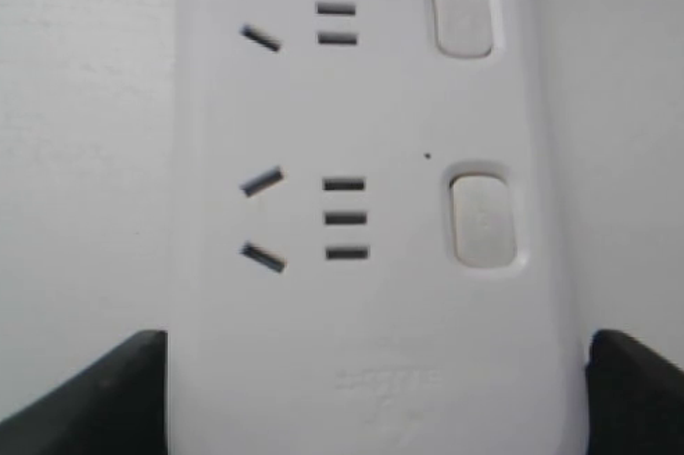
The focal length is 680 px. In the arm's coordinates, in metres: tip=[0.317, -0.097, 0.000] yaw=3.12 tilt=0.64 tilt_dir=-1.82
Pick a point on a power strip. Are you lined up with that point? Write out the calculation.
Power strip: pixel (376, 359)
Where the gripper would land if it went straight down: (385, 408)
Gap right in the picture ≈ -0.003 m
Gap up in the picture ≈ 0.008 m
Picture right, in the arm's axes = (cos(yaw), sin(yaw)) = (cos(3.12), sin(3.12)) = (-1.000, 0.022)
Picture up, in the arm's axes = (-sin(yaw), cos(yaw)) = (-0.022, -1.000)
Move = gap right × picture right + gap up × picture up = -0.003 × (-1.000, 0.022) + 0.008 × (-0.022, -1.000) = (0.003, -0.008) m
Target = tip + move = (0.317, -0.097) + (0.003, -0.008) = (0.320, -0.105) m
Length of the move = √(0.003² + (-0.008)²) = 0.009 m
Lined up (within 0.02 m)? 0.009 < 0.02, so yes
